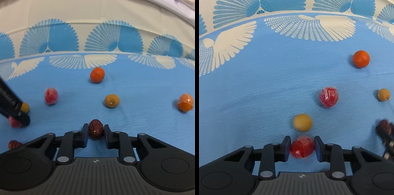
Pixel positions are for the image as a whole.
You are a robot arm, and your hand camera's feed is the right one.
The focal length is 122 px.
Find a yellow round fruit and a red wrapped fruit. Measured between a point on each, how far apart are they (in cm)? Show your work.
Yellow round fruit: at (303, 122), depth ≈ 16.3 cm
Red wrapped fruit: at (302, 148), depth ≈ 13.3 cm
Difference in the image plane ≈ 2.6 cm
Depth difference = 16.3 - 13.3 = 3.0 cm
Straight-line distance = sqrt(difference in the image plane^2 + depth difference^2) = sqrt(2.6^2 + 3.0^2) = 4.0 cm
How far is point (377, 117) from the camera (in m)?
0.184
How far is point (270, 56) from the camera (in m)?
0.219
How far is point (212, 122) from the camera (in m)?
0.168
